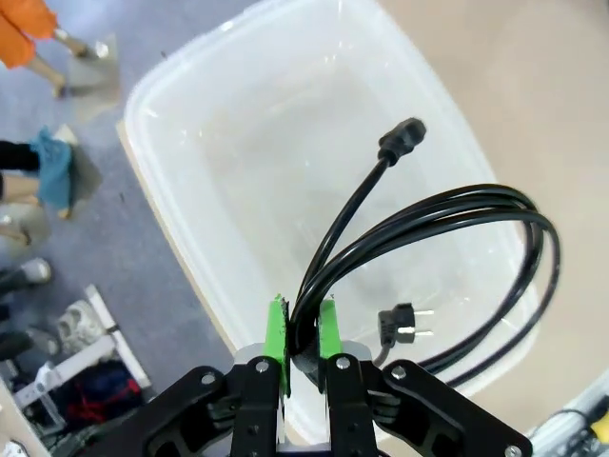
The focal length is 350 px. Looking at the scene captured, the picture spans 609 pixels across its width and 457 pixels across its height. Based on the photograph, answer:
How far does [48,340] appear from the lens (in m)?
1.319

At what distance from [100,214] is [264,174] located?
1.289 m

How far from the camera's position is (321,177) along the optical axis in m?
0.331

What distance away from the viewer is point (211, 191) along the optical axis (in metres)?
0.320

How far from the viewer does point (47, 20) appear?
87.5cm

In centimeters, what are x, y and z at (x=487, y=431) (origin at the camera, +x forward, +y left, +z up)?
(7.4, -5.0, -5.3)

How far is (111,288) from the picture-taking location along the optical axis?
1.332 meters

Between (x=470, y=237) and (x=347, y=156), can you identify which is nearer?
(x=470, y=237)

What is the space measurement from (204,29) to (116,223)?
35.05 inches

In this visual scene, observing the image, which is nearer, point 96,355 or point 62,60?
point 96,355

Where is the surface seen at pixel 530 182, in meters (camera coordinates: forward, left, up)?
(0.318, -0.250, 0.058)

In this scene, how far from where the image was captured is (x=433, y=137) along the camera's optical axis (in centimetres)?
24.1

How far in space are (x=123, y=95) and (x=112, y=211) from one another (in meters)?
0.506

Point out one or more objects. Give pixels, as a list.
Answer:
- clear plastic tub [267, 143]
- coiled black cable [336, 260]

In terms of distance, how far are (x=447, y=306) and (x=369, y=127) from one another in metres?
0.196

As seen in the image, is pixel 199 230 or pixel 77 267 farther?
pixel 77 267

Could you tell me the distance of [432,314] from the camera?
328mm

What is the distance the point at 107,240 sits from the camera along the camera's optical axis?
131.8 centimetres
